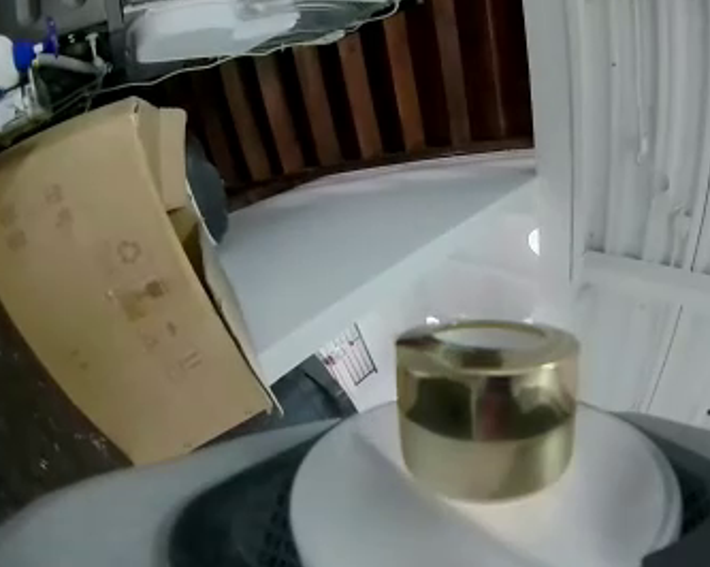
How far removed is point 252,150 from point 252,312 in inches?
63.69

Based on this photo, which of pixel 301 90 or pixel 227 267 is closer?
pixel 227 267

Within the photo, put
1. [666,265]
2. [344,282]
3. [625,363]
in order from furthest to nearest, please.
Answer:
[625,363], [666,265], [344,282]

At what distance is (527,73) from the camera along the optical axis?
1.45m

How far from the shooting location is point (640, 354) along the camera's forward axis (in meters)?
1.68

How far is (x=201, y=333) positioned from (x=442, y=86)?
68.15 inches

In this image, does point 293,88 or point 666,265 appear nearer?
point 666,265

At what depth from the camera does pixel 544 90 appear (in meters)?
1.23

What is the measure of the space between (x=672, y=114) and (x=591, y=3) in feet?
2.37

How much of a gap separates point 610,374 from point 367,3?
2.85 m

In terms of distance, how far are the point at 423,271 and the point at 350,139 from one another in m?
1.26

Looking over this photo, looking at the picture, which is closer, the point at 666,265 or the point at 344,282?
the point at 344,282

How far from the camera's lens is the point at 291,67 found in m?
1.93

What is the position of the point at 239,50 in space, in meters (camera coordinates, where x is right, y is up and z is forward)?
(-0.429, 0.737, 0.959)

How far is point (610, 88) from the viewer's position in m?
1.11

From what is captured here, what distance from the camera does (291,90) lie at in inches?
80.56

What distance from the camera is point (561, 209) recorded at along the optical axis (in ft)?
4.84

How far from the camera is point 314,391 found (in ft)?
3.82

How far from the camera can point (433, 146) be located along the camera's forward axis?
6.131 feet

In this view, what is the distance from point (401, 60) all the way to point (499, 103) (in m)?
0.62

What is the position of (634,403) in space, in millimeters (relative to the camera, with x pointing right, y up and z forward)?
(2207, -1089, 1909)

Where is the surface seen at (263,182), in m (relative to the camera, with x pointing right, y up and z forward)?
(-0.679, 0.708, 2.367)

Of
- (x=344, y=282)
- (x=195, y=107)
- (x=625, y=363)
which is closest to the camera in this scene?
(x=344, y=282)
